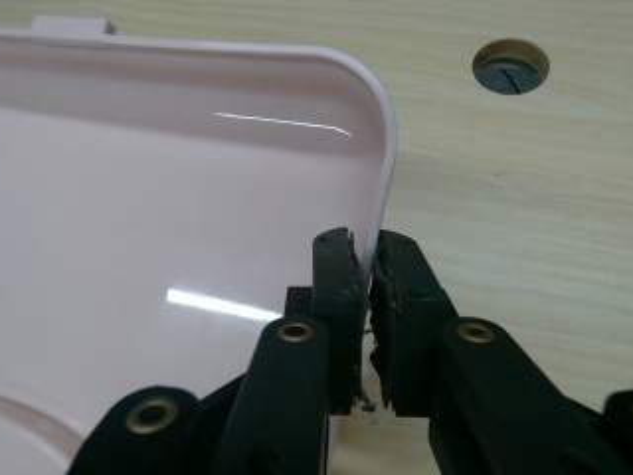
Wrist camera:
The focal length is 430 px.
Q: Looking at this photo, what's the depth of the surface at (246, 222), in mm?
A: 175 millimeters
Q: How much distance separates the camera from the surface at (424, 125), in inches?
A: 11.2 inches
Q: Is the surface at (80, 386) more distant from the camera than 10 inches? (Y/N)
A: N
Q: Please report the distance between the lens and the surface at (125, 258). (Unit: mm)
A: 187 millimeters
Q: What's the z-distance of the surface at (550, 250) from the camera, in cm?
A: 23.9 centimeters
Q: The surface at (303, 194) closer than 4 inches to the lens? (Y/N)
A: N
